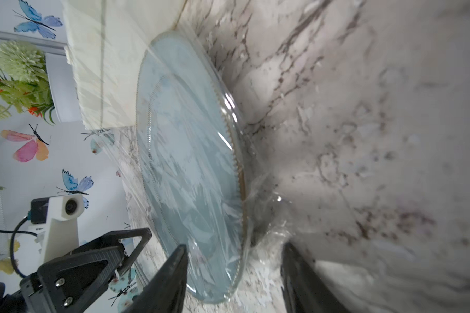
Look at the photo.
You're looking through the wrist camera. How would you move to aim straight at the wrinkled plastic wrap located at (x=172, y=171)? No need to be exact.

Adjust 6 cm to the left and 0 cm up.

Question for the scene: gripper goes 10 cm ahead in its facing direction — is the wrinkled plastic wrap located at (x=172, y=171) still beyond it?

No

